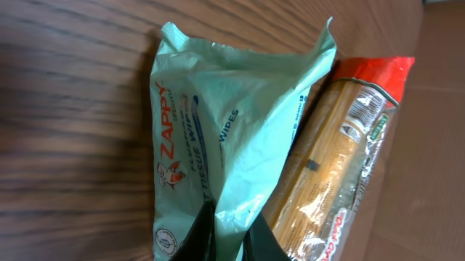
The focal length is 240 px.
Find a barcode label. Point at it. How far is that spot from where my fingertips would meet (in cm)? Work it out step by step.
Where the fingertips would meet: pixel (229, 215), depth ≈ 9.5 cm
Barcode label: pixel (367, 106), depth ≈ 22.3 cm
Ahead = object depth - fingertip depth = 22.3 - 9.5 = 12.8 cm
Right of the fingertips ≈ 13.1 cm
Down from the fingertips ≈ -5.7 cm
Total distance = √(ahead² + right² + down²) = √(12.8² + 13.1² + (-5.7)²) = 19.2 cm
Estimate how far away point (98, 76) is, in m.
0.11
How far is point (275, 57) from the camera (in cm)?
9.2
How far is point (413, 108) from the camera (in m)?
0.55
